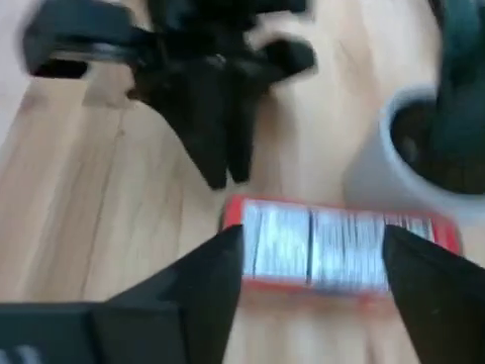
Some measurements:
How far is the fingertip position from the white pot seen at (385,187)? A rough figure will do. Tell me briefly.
Approximately 120 mm.

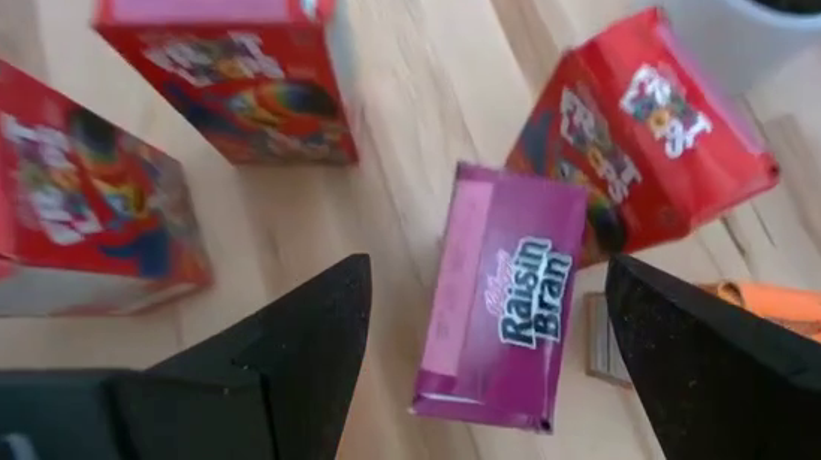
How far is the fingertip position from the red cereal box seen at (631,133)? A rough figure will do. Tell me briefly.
Approximately 76 mm.

